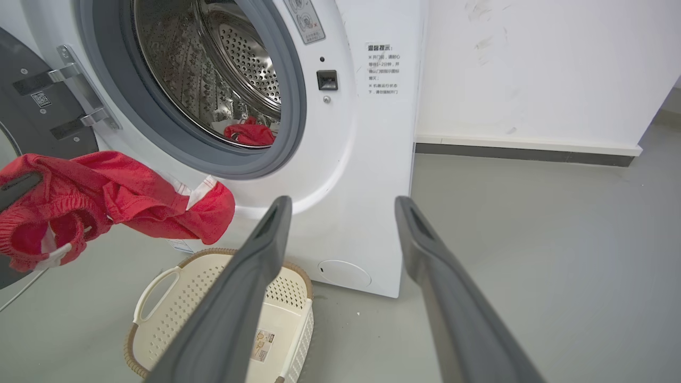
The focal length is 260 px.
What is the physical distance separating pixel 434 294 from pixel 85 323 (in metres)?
0.90

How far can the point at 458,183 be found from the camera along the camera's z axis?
836mm

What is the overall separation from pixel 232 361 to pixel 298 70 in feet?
0.98

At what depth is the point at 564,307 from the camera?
52.1 cm

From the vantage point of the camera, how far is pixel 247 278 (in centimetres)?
7.2

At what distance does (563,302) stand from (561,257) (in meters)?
0.12

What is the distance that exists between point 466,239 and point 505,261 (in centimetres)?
9.9

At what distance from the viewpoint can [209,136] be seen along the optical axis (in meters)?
0.52

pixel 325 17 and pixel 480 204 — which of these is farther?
pixel 480 204

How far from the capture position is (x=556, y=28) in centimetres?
62.7

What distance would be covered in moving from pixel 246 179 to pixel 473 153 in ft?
2.65

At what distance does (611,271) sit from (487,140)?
486 millimetres

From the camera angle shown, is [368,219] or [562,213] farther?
[562,213]

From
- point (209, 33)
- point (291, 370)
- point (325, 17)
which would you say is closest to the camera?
point (325, 17)

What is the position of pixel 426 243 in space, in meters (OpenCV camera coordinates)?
(0.028, 0.017, 0.082)

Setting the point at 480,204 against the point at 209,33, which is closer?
the point at 209,33

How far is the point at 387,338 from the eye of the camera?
1.708 feet

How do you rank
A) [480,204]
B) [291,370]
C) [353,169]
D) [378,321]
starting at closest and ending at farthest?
1. [353,169]
2. [291,370]
3. [378,321]
4. [480,204]

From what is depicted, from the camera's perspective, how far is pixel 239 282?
7.0 centimetres

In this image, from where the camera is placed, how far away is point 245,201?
489 mm

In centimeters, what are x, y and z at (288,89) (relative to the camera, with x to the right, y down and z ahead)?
(-6.0, -11.8, 30.9)

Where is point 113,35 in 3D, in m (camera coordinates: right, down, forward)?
(-0.337, -0.228, 0.369)

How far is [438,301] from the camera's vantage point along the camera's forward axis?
0.07m
